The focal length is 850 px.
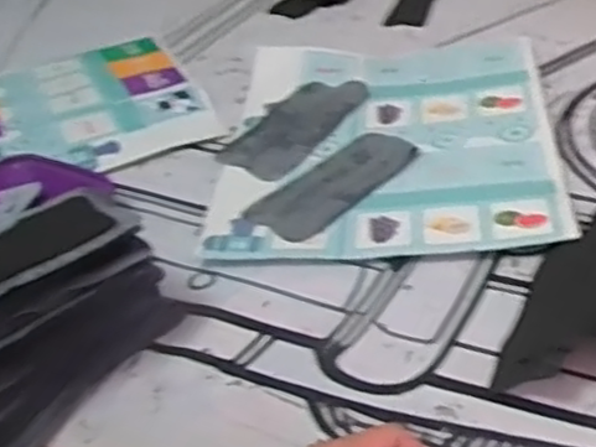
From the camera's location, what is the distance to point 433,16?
140.9cm

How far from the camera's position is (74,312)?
30.42 inches

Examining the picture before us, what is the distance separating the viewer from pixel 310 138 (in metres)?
1.109

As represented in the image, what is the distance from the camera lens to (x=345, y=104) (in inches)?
46.08

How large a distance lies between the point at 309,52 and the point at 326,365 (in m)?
0.614

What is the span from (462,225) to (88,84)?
2.420 feet

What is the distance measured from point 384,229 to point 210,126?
0.378 meters

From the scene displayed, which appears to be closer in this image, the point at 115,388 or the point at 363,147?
the point at 115,388

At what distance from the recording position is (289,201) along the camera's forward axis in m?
1.027

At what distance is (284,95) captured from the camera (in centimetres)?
122.8

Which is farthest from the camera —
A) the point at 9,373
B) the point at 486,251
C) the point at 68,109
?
the point at 68,109

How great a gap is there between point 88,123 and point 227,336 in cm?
49.1

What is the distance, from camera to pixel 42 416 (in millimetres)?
782

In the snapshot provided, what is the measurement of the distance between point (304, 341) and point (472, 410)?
187 mm

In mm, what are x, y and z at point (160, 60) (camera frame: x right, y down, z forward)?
(-223, -264, 1415)

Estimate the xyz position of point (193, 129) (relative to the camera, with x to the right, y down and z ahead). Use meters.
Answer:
(-0.144, -0.130, 1.203)

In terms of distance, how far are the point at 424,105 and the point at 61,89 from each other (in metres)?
0.590

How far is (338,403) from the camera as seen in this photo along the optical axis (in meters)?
0.753

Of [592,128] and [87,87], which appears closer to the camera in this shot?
[592,128]

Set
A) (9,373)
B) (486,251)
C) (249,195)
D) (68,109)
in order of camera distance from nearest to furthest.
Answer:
1. (9,373)
2. (486,251)
3. (249,195)
4. (68,109)

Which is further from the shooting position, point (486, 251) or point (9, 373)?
point (486, 251)

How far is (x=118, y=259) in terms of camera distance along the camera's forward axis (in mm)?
787

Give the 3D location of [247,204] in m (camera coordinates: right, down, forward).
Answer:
(-0.061, -0.022, 1.027)
